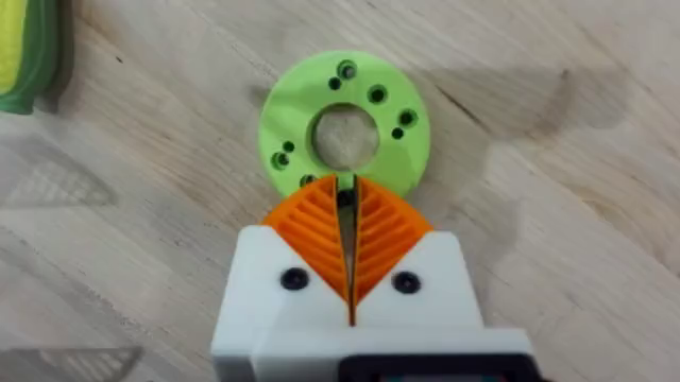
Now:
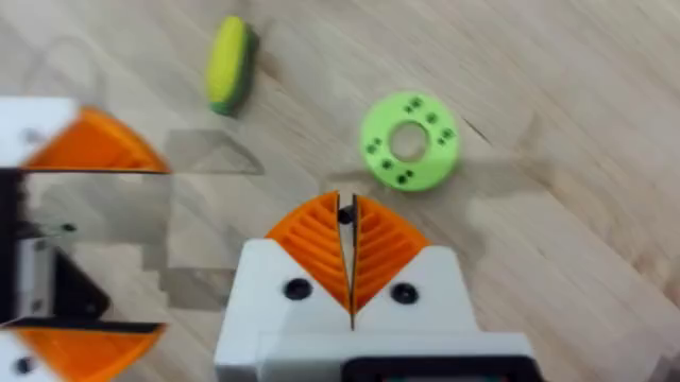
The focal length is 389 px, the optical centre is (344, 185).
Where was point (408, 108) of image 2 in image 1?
[335, 82]
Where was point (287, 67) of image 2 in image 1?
[128, 18]
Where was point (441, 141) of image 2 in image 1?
[397, 132]
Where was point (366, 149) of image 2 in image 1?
[273, 158]
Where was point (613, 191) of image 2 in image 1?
out of view
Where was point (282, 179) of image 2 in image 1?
[148, 210]
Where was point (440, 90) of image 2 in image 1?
[394, 40]
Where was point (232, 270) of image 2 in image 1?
[93, 351]
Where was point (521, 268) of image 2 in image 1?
[540, 325]
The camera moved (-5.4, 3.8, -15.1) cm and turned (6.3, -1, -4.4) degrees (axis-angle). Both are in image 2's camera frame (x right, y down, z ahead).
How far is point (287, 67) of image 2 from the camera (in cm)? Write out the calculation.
Same point in image 1: (128, 18)
Lens distortion: small
Without the rotation = (128, 18) rotated by (-6.3, 1, 4.4) degrees = (157, 53)
Parallax in x = 157 − 287 = -130 px
Pixels from centre = 157 − 344 = -187 px
Depth = (focal length × move right − pixels from centre × move ahead) ÷ parallax = (389 × (-5.4) − (-187) × (-15.1)) ÷ (-130) = (-2100.6 − 2823.7) ÷ (-130) = -4924.3 ÷ (-130) = 37.9 cm
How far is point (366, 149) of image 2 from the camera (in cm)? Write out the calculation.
Same point in image 1: (273, 158)
Lens distortion: small
Without the rotation = (273, 158) rotated by (-6.3, 1, 4.4) degrees = (281, 196)
Parallax in x = 281 − 366 = -85 px
Pixels from centre = 281 − 344 = -63 px
Depth = (focal length × move right − pixels from centre × move ahead) ÷ parallax = (389 × (-5.4) − (-63) × (-15.1)) ÷ (-85) = (-2100.6 − 951.3) ÷ (-85) = -3051.9 ÷ (-85) = 35.9 cm
